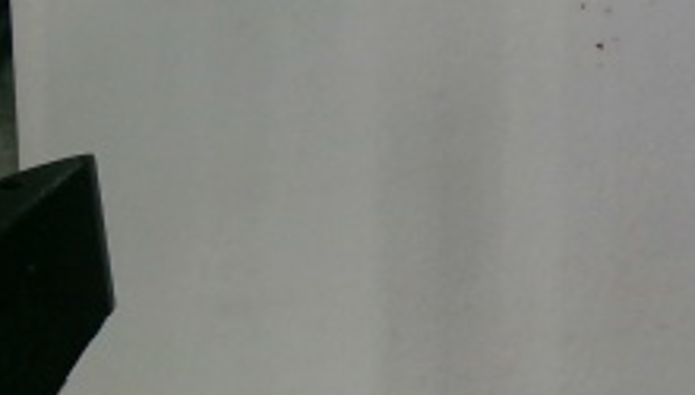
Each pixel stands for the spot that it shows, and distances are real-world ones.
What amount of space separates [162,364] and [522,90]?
0.464 ft

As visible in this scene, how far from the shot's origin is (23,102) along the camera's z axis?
8.82 inches

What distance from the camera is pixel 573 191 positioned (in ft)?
0.67

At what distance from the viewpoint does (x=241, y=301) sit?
220 millimetres

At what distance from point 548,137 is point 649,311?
60mm

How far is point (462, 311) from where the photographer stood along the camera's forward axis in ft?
0.69

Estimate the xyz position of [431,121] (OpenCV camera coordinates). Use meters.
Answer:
(0.026, -0.023, 0.208)

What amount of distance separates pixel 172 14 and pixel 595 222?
0.15m

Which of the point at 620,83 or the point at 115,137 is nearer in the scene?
the point at 620,83

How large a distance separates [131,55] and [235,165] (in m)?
0.05

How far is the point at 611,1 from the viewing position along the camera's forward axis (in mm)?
199

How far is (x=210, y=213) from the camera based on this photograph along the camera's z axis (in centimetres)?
21.9

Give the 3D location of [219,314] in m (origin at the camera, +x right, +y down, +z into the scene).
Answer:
(-0.040, 0.036, 0.221)

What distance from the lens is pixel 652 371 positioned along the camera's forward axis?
206 millimetres

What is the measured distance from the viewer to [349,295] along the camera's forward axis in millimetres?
215

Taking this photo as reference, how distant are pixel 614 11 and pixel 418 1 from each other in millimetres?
59

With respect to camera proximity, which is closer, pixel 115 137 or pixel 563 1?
pixel 563 1

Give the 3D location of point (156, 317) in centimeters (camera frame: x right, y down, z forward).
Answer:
(-6.0, 3.7, 22.3)

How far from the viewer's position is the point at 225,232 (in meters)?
0.22

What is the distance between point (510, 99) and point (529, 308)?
6.3 centimetres
